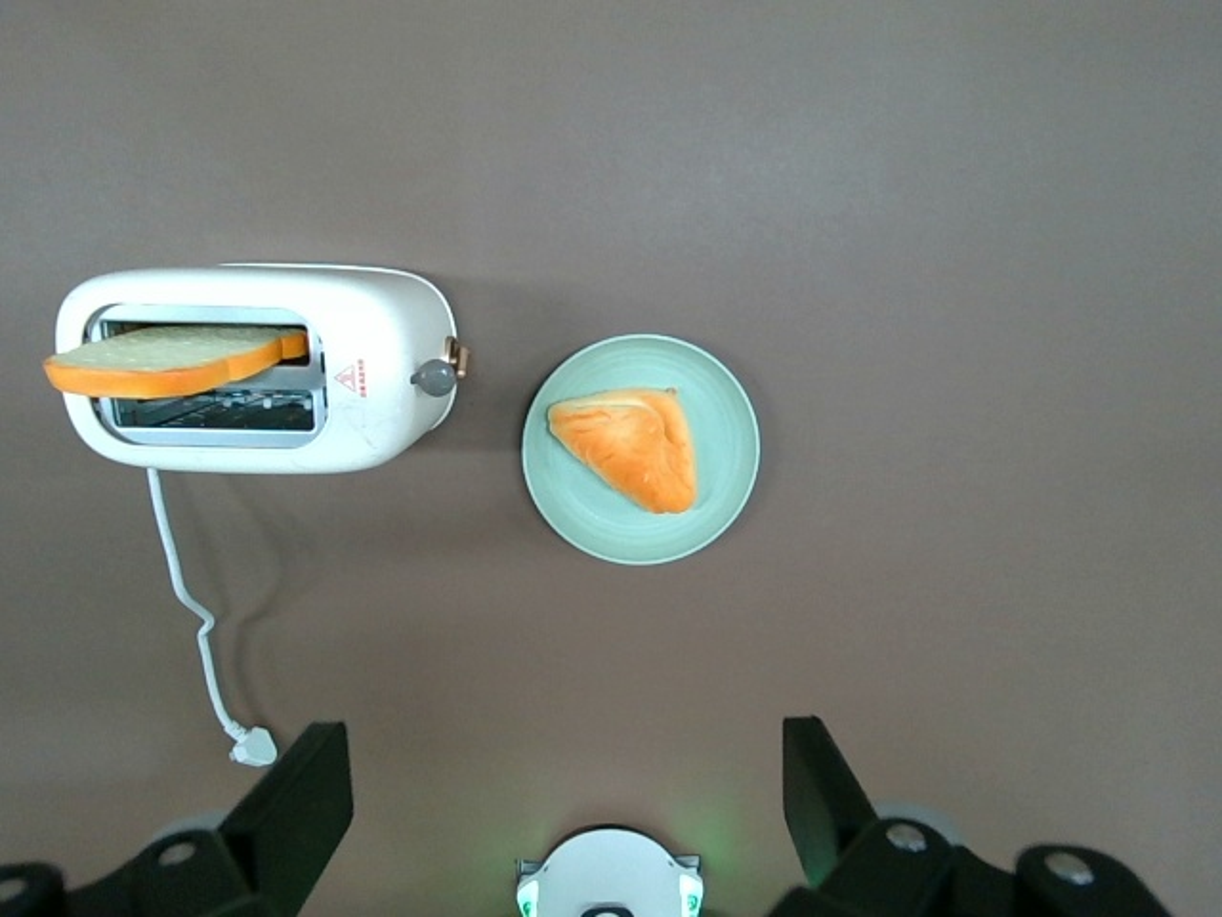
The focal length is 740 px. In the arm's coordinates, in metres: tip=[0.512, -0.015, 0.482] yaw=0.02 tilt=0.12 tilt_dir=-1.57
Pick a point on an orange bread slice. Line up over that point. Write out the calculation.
Orange bread slice: pixel (631, 434)
Going straight down, the gripper lands at: (610, 382)
Gap right in the picture ~ 0.016 m
Gap up in the picture ~ -0.037 m
Picture right, in the arm's axes = (cos(yaw), sin(yaw)) = (cos(0.02), sin(0.02)) = (1.000, 0.020)
Picture up, in the arm's axes = (-sin(yaw), cos(yaw)) = (-0.020, 1.000)
Move = gap right * picture right + gap up * picture up = 0.016 * (1.000, 0.020) + (-0.037) * (-0.020, 1.000) = (0.017, -0.037) m
Target = tip + move = (0.512, -0.015) + (0.017, -0.037) = (0.529, -0.052) m
Distance to move = sqrt(0.017**2 + (-0.037)**2) = 0.041 m
Lined up already (within 0.02 m)? 0.041 >= 0.02, so no
